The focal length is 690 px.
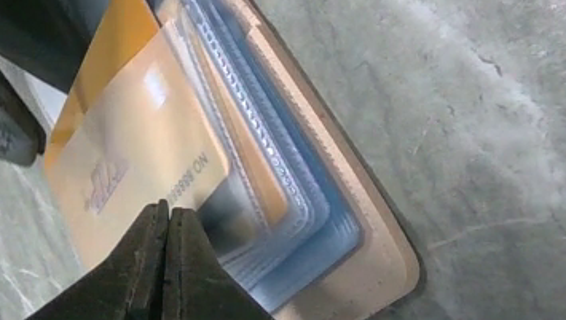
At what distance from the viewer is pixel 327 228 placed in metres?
0.13

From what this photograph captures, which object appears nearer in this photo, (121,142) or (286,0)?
(286,0)

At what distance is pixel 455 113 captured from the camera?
0.11m

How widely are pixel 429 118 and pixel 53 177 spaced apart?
12.6 centimetres

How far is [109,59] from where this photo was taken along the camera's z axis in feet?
0.53

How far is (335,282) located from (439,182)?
1.20 inches

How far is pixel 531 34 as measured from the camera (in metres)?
0.10

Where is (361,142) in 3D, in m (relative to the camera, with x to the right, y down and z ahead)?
(0.014, -0.003, 0.129)

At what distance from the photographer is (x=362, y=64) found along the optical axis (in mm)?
124

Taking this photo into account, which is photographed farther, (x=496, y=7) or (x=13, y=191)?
(x=13, y=191)

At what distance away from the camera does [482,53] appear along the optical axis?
10.7 centimetres

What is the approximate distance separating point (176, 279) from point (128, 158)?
0.236 feet

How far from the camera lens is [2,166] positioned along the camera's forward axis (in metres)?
0.28

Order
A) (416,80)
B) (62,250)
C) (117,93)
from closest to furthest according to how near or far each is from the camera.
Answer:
(416,80), (117,93), (62,250)

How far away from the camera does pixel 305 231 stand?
131mm

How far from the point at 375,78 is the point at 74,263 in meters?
0.16

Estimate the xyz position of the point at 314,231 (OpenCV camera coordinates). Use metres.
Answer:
(0.006, 0.013, 0.131)

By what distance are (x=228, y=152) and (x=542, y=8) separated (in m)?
0.06

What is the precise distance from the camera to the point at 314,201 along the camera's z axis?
0.13 metres

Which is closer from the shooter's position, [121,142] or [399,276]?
[399,276]

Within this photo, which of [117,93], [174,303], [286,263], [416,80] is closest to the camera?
[174,303]

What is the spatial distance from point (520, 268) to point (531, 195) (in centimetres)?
1.3

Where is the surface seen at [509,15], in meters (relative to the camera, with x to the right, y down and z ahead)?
(0.032, -0.021, 0.102)
